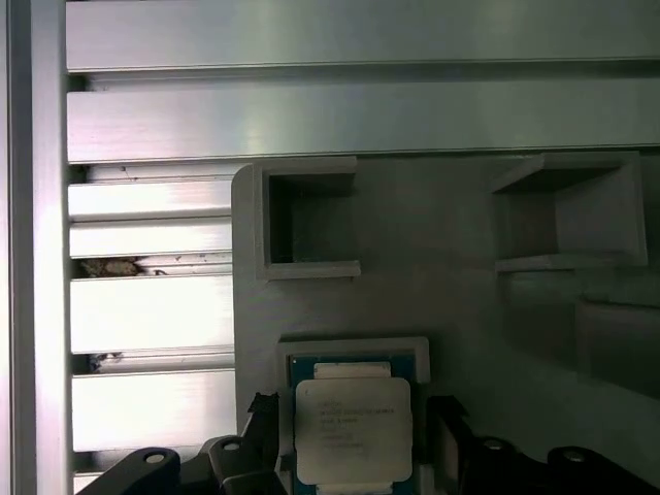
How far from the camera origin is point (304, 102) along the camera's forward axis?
17.5cm

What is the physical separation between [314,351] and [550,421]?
4.08 inches

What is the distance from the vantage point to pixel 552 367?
168 mm

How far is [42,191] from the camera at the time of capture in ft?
0.56

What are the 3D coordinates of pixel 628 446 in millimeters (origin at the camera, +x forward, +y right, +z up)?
(168, 125, -81)

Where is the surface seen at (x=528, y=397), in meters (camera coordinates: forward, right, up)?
(0.167, 0.082, -0.060)

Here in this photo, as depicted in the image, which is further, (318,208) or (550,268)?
(318,208)

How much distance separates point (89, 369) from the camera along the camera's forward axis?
0.17 m

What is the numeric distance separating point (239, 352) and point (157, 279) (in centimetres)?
4.6

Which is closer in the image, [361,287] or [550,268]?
[550,268]

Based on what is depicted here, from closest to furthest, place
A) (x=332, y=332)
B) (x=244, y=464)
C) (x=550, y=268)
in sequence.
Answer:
(x=244, y=464)
(x=550, y=268)
(x=332, y=332)

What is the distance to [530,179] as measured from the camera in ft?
0.48

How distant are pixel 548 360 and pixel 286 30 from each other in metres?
0.18

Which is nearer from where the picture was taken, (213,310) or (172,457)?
(172,457)

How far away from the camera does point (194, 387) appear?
16.8cm

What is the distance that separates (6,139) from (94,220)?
0.05m

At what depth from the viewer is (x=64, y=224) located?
0.17 metres

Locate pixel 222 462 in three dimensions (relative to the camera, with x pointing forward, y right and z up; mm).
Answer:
(97, -26, -50)

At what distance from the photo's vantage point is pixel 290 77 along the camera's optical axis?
17.7 cm

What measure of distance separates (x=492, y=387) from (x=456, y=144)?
0.10m

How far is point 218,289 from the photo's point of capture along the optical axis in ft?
0.56

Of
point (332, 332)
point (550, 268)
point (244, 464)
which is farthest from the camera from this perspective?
point (332, 332)

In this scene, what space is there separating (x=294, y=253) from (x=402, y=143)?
0.07 m
